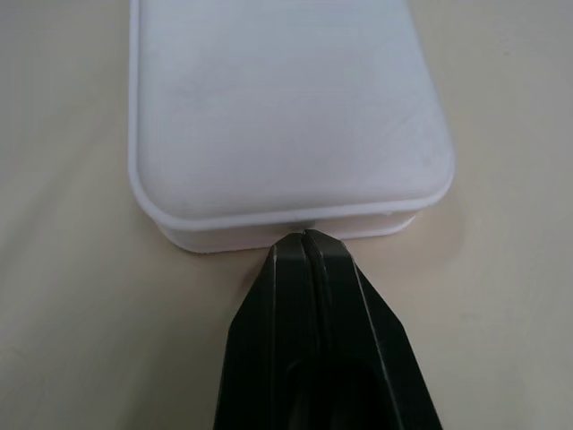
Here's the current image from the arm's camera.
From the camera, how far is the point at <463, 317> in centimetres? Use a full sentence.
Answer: The distance from the camera to the point at <463, 317> is 9.8 centimeters.
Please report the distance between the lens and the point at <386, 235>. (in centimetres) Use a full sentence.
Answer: The picture puts the point at <386, 235> at a depth of 10.4 centimeters.
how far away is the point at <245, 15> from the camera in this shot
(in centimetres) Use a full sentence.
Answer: The point at <245, 15> sits 9.8 centimeters from the camera.
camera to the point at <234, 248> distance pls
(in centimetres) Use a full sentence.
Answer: Along the camera's viewing axis, the point at <234, 248> is 9.8 centimeters out.
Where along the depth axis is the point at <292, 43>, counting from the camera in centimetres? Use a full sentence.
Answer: Measured from the camera, the point at <292, 43> is 9.6 centimeters away.
